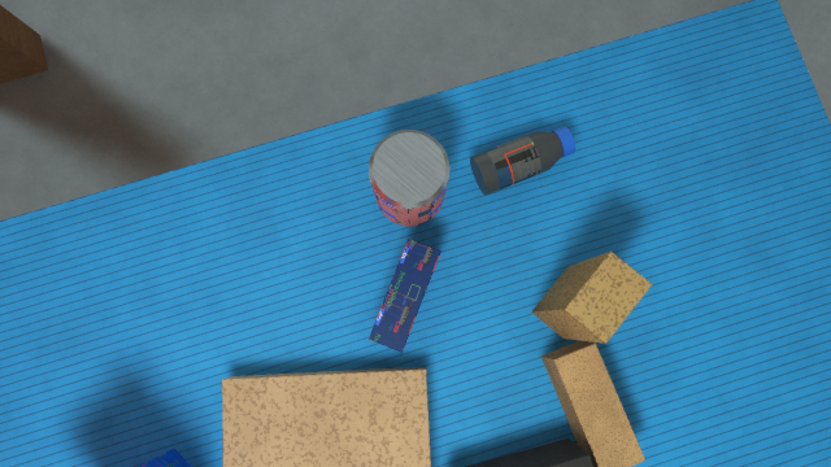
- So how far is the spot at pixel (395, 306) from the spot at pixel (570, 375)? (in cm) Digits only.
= 17.7
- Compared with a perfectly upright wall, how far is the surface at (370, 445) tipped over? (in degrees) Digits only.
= 90
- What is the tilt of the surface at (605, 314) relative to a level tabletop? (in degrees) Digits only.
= 0
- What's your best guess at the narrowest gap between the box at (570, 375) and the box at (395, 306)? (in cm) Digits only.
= 13.6
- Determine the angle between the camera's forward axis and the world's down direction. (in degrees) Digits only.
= 8
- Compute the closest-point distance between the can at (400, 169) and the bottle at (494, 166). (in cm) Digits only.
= 3.4
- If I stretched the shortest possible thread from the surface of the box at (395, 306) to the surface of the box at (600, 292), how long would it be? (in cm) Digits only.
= 11.1
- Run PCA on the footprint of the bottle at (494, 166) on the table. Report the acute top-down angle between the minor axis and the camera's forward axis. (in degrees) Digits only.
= 22
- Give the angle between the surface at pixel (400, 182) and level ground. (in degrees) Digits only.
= 0
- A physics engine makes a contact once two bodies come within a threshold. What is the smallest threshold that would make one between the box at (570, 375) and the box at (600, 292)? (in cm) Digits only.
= 0.8
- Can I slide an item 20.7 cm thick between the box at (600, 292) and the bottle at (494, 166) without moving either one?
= No
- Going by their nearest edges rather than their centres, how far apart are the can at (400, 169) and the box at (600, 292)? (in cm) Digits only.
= 14.3
